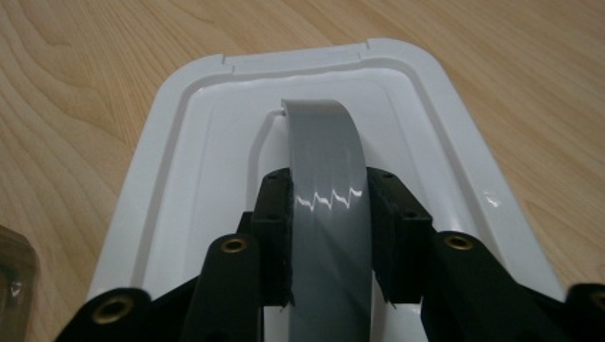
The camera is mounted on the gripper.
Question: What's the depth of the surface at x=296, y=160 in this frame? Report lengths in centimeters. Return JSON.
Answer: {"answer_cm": 9.3}

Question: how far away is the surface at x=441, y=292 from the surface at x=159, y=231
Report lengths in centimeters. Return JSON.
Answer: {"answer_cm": 13.2}

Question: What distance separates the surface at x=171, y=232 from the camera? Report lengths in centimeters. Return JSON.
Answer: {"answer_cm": 15.1}

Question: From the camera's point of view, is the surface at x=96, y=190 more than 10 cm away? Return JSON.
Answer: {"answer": true}

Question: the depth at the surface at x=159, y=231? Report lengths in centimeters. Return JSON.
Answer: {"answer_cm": 15.1}

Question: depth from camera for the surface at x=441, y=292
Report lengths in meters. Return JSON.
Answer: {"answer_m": 0.064}

